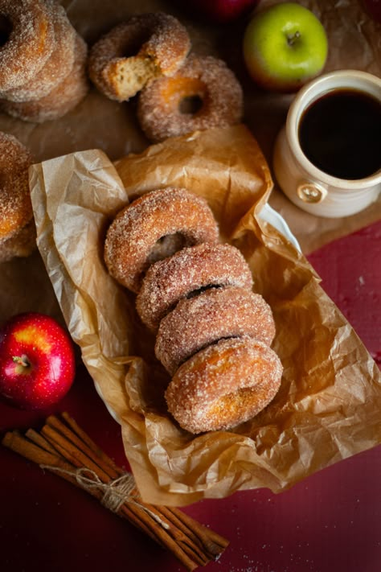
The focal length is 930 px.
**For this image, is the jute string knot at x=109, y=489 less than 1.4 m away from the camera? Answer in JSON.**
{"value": true}

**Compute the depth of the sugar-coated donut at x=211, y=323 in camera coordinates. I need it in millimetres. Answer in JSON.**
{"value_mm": 631}

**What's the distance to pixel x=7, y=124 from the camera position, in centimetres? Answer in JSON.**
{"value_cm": 73}

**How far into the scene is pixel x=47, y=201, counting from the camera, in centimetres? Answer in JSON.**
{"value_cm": 66}

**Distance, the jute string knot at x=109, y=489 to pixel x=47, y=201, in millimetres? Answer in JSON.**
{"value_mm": 213}

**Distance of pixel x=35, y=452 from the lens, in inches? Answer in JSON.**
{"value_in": 27}

